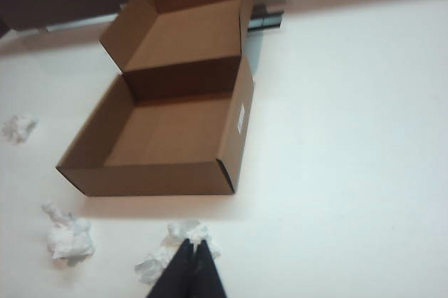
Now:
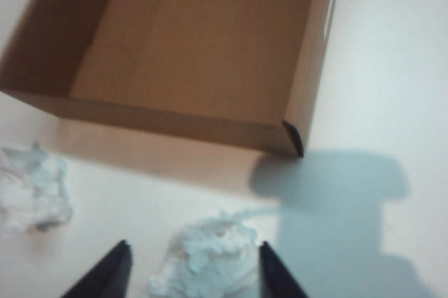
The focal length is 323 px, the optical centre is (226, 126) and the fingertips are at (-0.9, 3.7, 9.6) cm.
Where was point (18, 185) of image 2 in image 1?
[64, 229]
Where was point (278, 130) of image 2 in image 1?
[214, 165]
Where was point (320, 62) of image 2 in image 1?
[242, 146]
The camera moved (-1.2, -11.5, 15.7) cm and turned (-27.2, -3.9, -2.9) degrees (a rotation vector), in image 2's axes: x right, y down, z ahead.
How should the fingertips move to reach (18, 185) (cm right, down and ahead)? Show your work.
Match in image 1: (64, 229)
Lens distortion: small
Without the rotation = (64, 229) rotated by (27.2, 3.9, 2.9) degrees = (94, 64)
Disparity in y = 64 - 185 = -121 px
Pixels from centre = 64 - 126 = -62 px
Depth = (focal length × move down - pixels from centre × move ahead) / disparity = (323 × (-11.5) - (-62) × 15.7) / (-121) = (-3714.5 - (-973.4)) / (-121) = -2741.1 / (-121) = 22.7 cm
Right of the camera ≈ -14.5 cm
Down from the camera ≈ 4.1 cm
Offset = (right, down, depth) - fingertips = (-14.5, 4.1, 22.7) - (-0.9, 3.7, 9.6) = (-13.6, 0.4, 13.1) cm
Would closing now pinch that exact spot? no
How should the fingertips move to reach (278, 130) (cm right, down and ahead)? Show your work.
Match in image 1: (214, 165)
Lens distortion: small
Without the rotation = (214, 165) rotated by (27.2, 3.9, 2.9) degrees = (238, 6)
Disparity in y = 6 - 130 = -124 px
Pixels from centre = 6 - 126 = -120 px
Depth = (focal length × move down - pixels from centre × move ahead) / disparity = (323 × (-11.5) - (-120) × 15.7) / (-124) = (-3714.5 - (-1884)) / (-124) = -1830.5 / (-124) = 14.8 cm
Right of the camera = (x - centre x) × depth / focal length = (278 - 226) × 14.8 / 323 = 2.4 cm
Down from the camera = (y - centre y) × depth / focal length = (130 - 126) × 14.8 / 323 = 0.2 cm
Offset = (right, down, depth) - fingertips = (2.4, 0.2, 14.8) - (-0.9, 3.7, 9.6) = (3.3, -3.5, 5.2) cm
Would closing now pinch that exact spot? no
